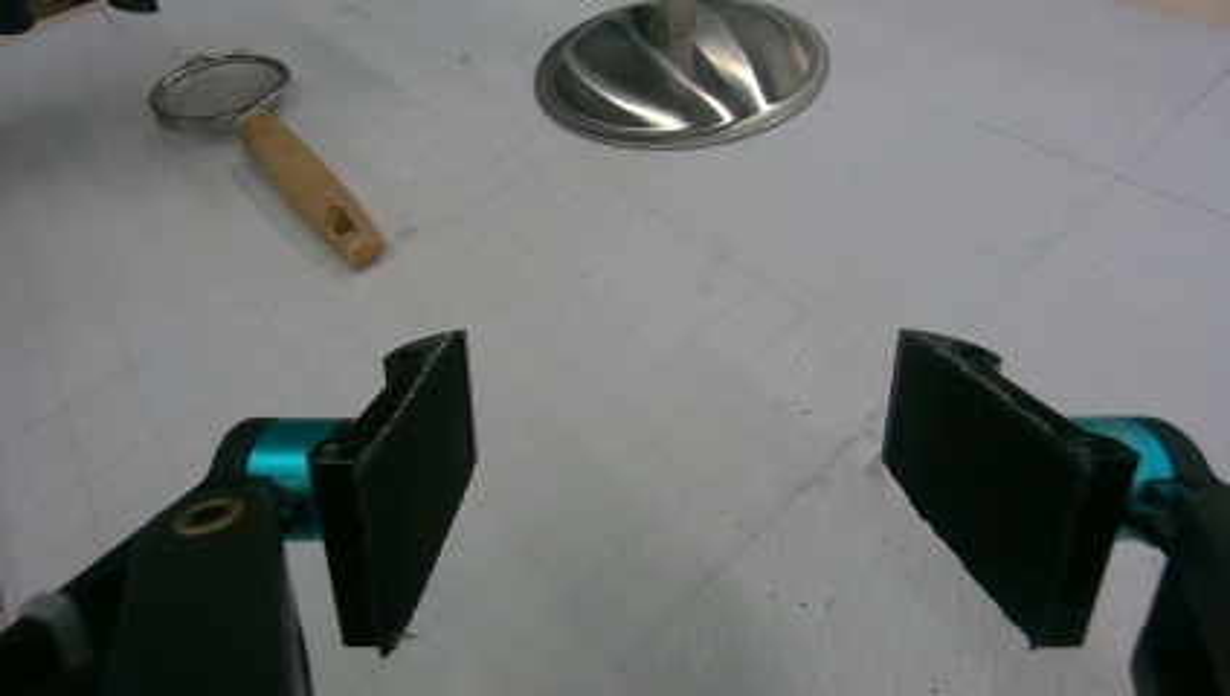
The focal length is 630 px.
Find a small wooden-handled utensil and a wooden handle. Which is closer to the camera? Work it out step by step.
Small wooden-handled utensil: at (216, 97), depth: about 36.3 cm
Wooden handle: at (314, 192), depth: about 26.4 cm
Depths: 26.4 < 36.3
Closer: wooden handle
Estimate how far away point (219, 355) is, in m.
0.23
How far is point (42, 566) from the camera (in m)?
0.19
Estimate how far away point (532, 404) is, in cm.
20.3
